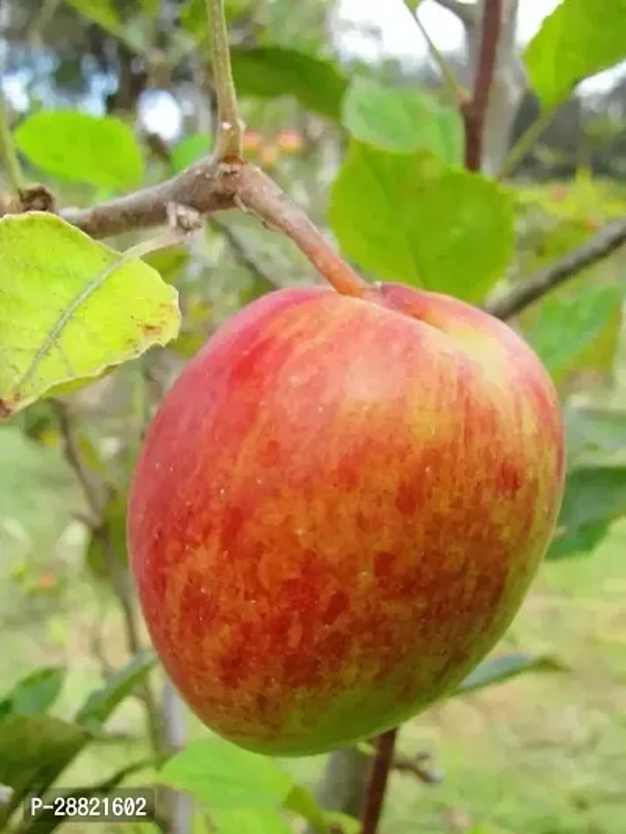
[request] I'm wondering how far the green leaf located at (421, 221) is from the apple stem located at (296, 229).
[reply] 0.071 m
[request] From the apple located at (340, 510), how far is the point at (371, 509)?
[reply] 0.005 m
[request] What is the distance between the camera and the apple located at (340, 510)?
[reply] 0.252 m
